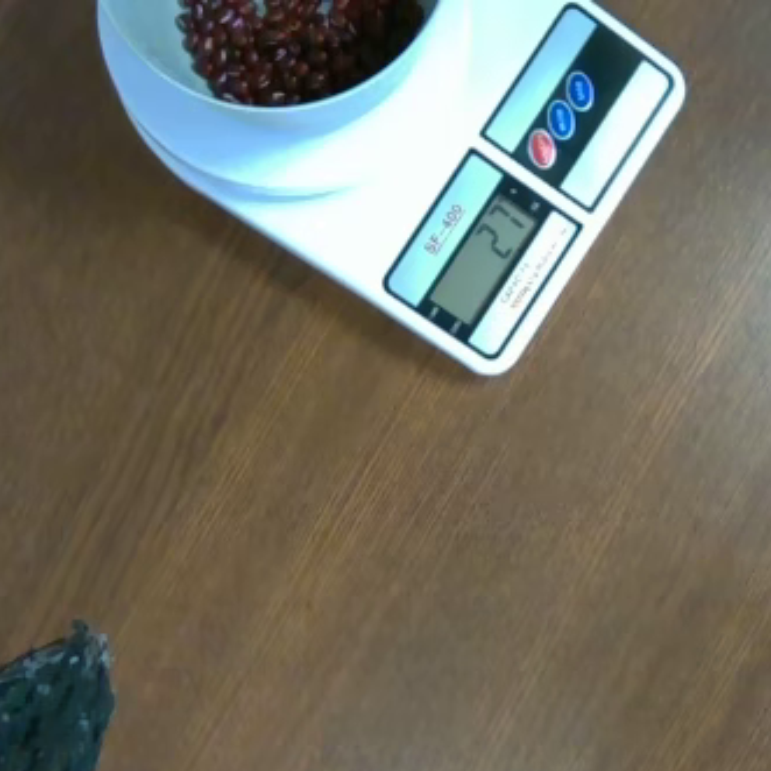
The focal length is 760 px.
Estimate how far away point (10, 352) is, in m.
0.320
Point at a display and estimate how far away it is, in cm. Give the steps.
Position in the image: (506, 224)
Edge pixels: (449, 310), (518, 206)
Size in pixels = √((518 - 449)² + (310 - 206)²) = 125 px
Actual size ≈ 5.2 cm
Depth = focal length · actual size / size in pixels = 760 · 5.2 / 125 = 31.6 cm
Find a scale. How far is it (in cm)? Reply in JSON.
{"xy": [443, 199], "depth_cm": 30.4}
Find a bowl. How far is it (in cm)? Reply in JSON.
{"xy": [164, 47], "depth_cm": 26.3}
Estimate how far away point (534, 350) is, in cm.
32.4
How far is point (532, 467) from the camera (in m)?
0.322
